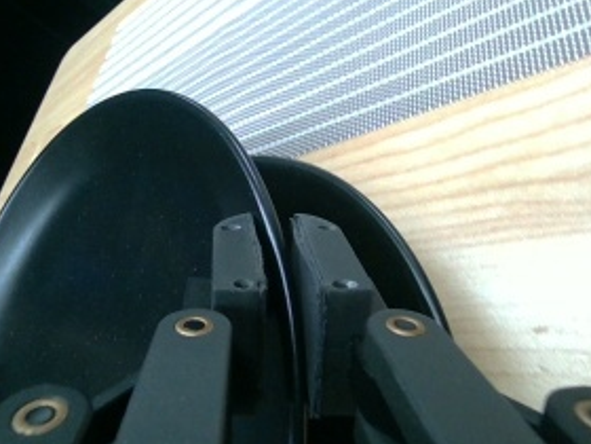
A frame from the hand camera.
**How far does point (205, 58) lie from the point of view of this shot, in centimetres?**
33.8 centimetres

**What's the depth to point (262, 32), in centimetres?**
30.1 centimetres

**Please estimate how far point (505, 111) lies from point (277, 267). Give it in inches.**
4.6 inches

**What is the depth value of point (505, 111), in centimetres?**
16.8 centimetres

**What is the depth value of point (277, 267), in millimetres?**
92 millimetres

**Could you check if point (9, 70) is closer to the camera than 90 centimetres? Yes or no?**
no

